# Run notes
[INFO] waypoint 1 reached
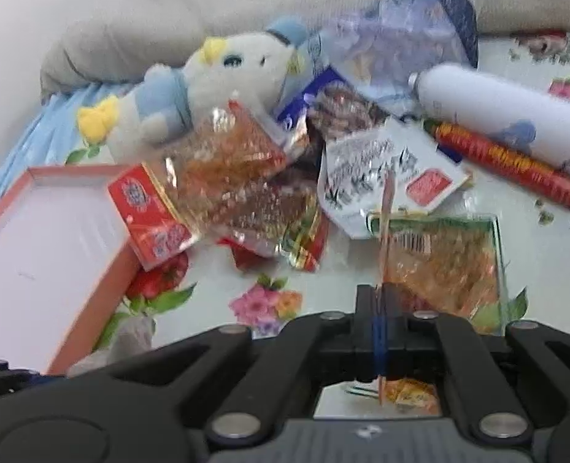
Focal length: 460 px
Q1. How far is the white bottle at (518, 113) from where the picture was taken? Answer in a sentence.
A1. I'd say 32.0 centimeters.

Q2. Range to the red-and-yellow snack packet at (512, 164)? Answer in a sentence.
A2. It's 32.9 centimeters away.

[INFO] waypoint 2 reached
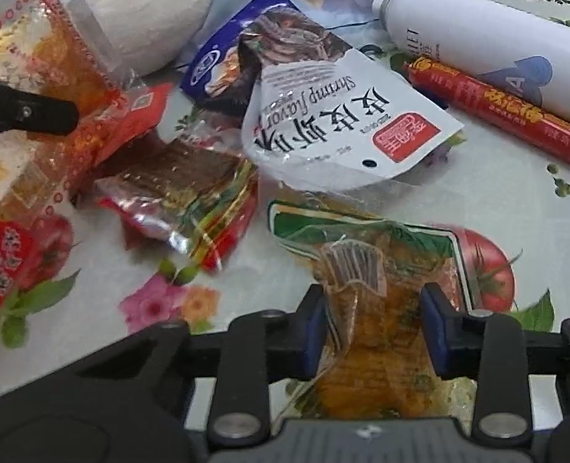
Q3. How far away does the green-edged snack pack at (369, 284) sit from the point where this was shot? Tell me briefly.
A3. Maybe 13.4 centimeters.

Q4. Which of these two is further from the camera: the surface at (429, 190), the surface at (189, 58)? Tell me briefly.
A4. Probably the surface at (189, 58).

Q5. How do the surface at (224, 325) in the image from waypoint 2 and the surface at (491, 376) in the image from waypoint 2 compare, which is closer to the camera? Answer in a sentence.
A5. The nearer one is the surface at (491, 376) in the image from waypoint 2.

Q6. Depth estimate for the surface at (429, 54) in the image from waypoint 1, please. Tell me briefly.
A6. Approximately 40.5 centimeters.

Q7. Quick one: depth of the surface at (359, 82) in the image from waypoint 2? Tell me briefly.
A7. Roughly 27.2 centimeters.

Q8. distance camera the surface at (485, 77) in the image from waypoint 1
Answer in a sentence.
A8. The camera is 35.3 centimeters from the surface at (485, 77) in the image from waypoint 1.

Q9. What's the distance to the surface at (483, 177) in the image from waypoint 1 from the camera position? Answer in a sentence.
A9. That's 35.4 centimeters.

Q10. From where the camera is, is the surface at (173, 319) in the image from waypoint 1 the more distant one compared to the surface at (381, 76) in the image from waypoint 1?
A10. No

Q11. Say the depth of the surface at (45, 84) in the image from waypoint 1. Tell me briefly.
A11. 89.5 centimeters or so.

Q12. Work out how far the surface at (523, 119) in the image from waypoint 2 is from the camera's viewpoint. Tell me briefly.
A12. Close to 23.3 centimeters.

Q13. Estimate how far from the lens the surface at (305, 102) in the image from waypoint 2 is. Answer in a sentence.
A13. That's 25.5 centimeters.

